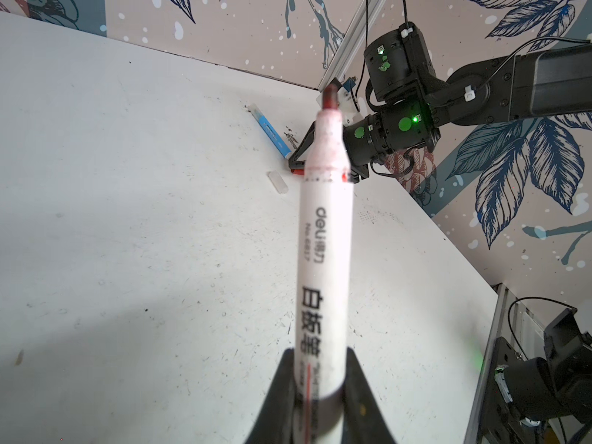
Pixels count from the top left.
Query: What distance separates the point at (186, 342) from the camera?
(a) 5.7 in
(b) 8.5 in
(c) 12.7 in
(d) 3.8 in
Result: (b)
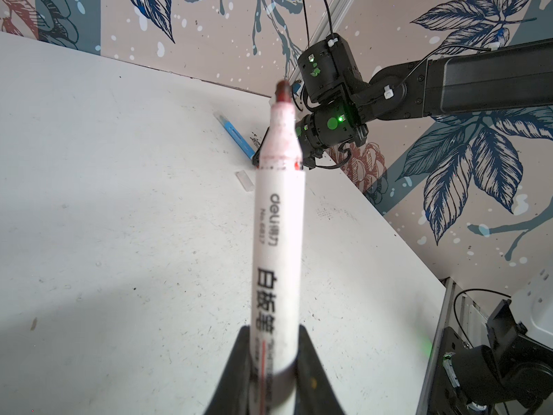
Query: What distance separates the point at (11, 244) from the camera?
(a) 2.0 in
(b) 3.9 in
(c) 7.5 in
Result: (c)
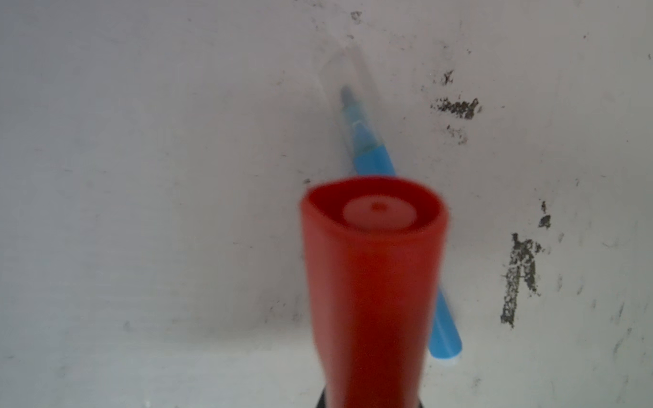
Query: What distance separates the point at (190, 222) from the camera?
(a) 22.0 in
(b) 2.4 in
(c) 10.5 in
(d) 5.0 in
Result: (d)
